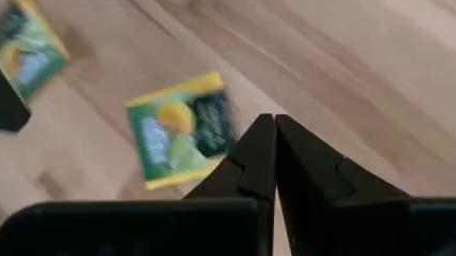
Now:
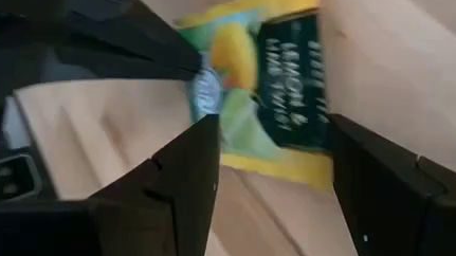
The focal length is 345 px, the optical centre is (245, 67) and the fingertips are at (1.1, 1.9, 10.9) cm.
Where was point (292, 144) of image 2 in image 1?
[216, 155]
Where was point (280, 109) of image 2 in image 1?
[209, 138]
